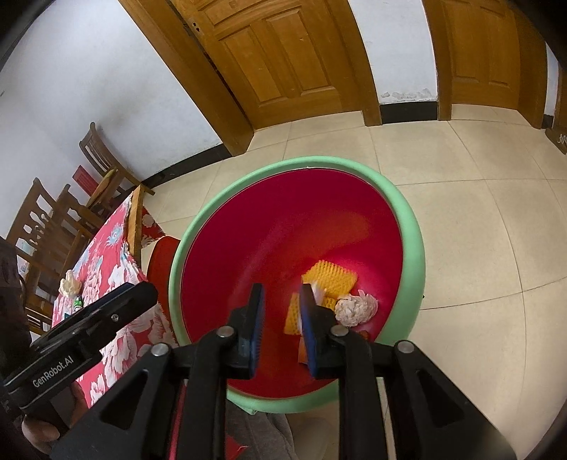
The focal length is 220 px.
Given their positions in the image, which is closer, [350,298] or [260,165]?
[350,298]

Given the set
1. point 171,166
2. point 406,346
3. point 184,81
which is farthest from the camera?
point 171,166

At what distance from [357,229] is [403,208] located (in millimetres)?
141

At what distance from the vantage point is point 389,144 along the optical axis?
0.911 meters

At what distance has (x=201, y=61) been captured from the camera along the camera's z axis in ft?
3.129

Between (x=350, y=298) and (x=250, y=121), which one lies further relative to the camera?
(x=250, y=121)

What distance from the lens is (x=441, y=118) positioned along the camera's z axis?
0.837 meters

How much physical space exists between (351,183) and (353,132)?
41.32 inches

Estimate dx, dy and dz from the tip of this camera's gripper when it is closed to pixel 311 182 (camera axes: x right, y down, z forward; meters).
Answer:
(0.032, -0.096, 0.110)

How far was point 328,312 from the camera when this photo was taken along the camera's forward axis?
93 millimetres

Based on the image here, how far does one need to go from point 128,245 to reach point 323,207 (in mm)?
288

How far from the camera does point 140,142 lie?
1342 millimetres

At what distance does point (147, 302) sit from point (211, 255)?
0.480 ft

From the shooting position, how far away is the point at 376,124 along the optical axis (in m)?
1.018

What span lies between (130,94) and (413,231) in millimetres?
1671

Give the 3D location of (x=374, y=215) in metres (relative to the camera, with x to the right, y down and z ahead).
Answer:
(0.095, -0.019, 0.210)

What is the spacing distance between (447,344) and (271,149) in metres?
1.308

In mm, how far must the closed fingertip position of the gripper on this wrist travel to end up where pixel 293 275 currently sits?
253

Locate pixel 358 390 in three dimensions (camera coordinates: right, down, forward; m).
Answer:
(0.022, 0.045, 0.048)

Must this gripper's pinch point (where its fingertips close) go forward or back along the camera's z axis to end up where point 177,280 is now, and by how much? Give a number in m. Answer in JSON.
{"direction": "forward", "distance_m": 0.093}

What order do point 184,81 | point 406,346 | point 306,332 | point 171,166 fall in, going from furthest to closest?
point 171,166
point 184,81
point 306,332
point 406,346

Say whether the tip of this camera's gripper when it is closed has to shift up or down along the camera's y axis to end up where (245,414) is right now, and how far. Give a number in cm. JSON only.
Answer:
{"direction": "down", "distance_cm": 19.4}

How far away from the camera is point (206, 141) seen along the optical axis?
133.3 centimetres

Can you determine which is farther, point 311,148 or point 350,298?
point 311,148

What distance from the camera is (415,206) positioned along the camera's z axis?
0.702m

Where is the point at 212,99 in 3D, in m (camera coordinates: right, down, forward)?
(-0.420, -0.816, 1.082)

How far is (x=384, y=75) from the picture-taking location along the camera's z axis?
2.516ft
